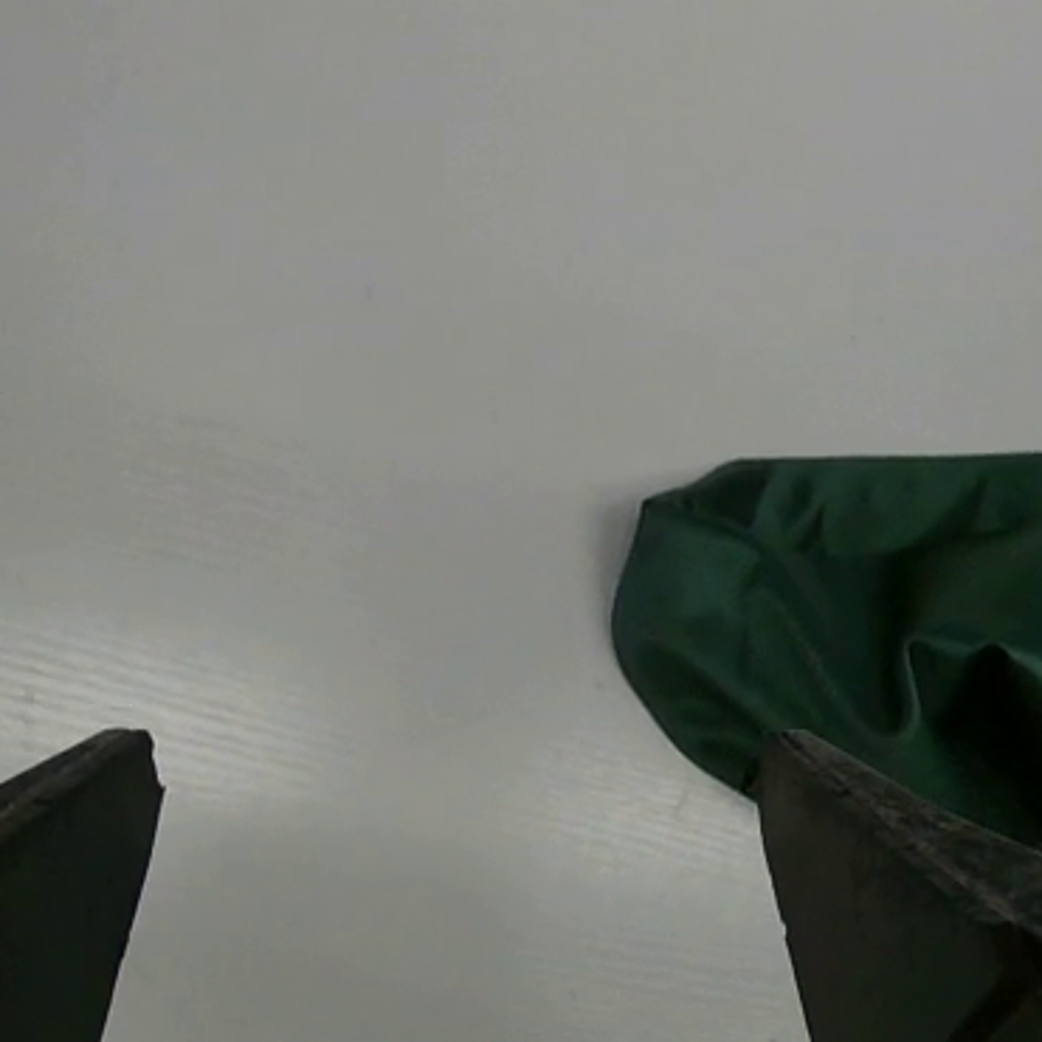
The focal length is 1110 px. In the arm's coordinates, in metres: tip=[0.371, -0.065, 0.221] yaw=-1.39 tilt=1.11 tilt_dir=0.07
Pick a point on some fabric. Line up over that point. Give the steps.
Fabric: pixel (1018, 632)
Spot straight below the gripper: (341, 820)
Error right in the image ≈ 0.192 m
Error up in the image ≈ 0.051 m
Image right, in the arm's axes = (cos(yaw), sin(yaw)) = (cos(-1.39), sin(-1.39)) = (0.180, -0.984)
Image up, in the arm's axes = (-sin(yaw), cos(yaw)) = (0.984, 0.180)
Move = error right × image right + error up × image up = 0.192 × (0.180, -0.984) + 0.051 × (0.984, 0.180) = (0.085, -0.180) m
Target = tip + move = (0.371, -0.065) + (0.085, -0.180) = (0.456, -0.245) m
Length of the move = √(0.085² + (-0.180)²) = 0.199 m
Lined up to begin with (within 0.02 m)? 0.199 ≥ 0.02, so no
